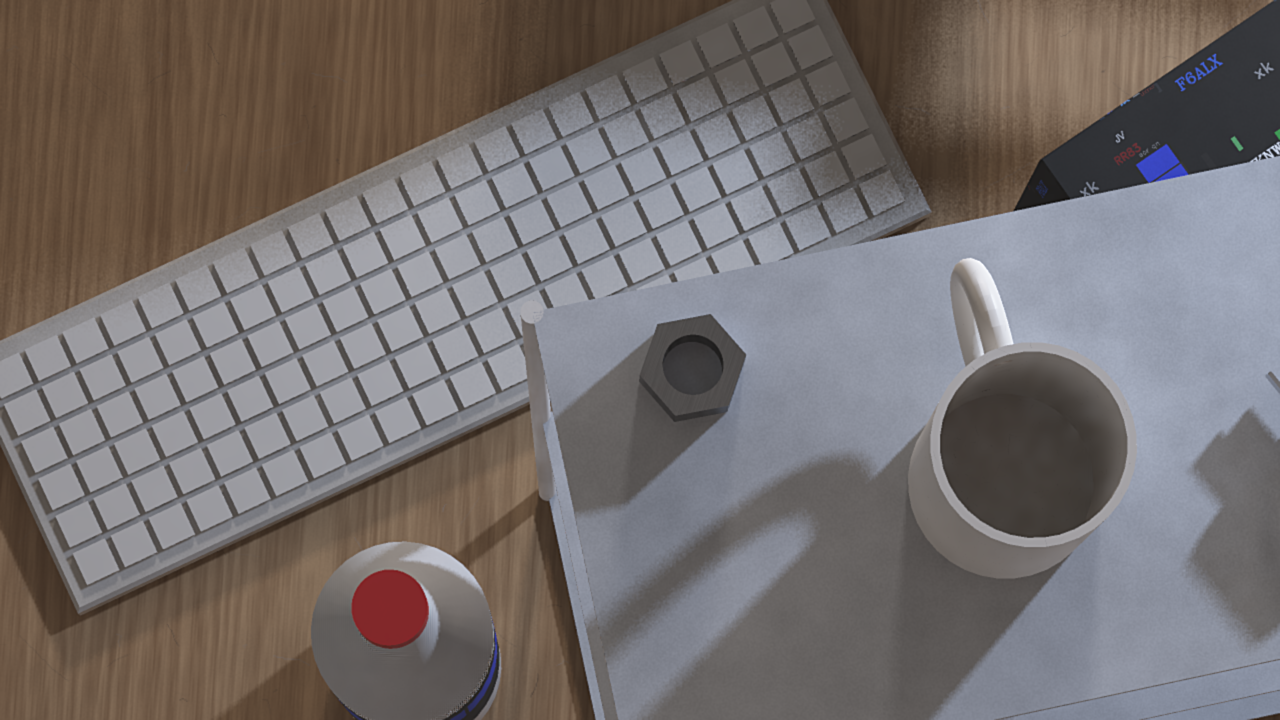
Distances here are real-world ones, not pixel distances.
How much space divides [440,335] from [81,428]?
17.0 cm

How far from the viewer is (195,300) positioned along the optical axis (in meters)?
2.091

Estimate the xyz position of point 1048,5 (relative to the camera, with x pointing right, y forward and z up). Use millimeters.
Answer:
(192, 2132, 166)

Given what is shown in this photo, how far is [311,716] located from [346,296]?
0.193 metres

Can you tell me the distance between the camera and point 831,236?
210.1 centimetres

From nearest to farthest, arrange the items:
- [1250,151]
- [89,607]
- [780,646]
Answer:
1. [780,646]
2. [1250,151]
3. [89,607]

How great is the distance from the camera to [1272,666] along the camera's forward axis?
1.813m

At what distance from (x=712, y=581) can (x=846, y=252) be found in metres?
0.123

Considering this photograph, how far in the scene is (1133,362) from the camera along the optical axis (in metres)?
1.561

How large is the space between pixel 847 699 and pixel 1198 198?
21.2cm

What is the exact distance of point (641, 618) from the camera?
154.7 centimetres

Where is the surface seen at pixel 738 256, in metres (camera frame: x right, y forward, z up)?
(0.045, 2.096, 0.048)

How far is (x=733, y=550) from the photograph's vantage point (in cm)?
155.1

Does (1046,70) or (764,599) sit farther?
(1046,70)

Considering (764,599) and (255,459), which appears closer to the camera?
(764,599)

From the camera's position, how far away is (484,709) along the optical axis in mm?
2054

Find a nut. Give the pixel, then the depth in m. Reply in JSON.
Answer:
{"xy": [708, 337], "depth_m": 1.544}

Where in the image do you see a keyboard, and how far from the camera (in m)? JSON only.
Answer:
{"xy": [432, 288], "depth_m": 2.095}

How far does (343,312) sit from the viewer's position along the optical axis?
82.30 inches
